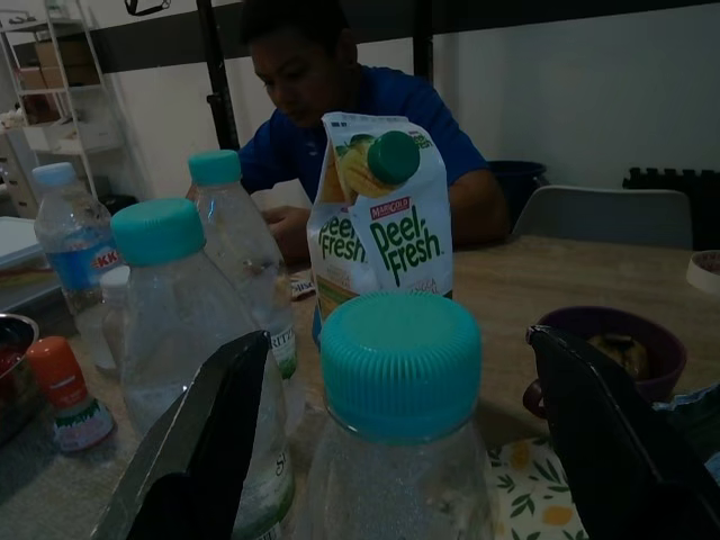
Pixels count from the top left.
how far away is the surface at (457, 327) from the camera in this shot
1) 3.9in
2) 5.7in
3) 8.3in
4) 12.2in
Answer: 1)
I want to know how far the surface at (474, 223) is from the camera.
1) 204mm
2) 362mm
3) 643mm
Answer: 3)
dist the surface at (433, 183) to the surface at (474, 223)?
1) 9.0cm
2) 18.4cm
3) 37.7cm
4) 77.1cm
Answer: 3)
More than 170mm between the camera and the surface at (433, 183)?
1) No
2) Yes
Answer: 2)
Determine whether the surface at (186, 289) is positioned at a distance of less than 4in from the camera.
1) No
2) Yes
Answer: 1)
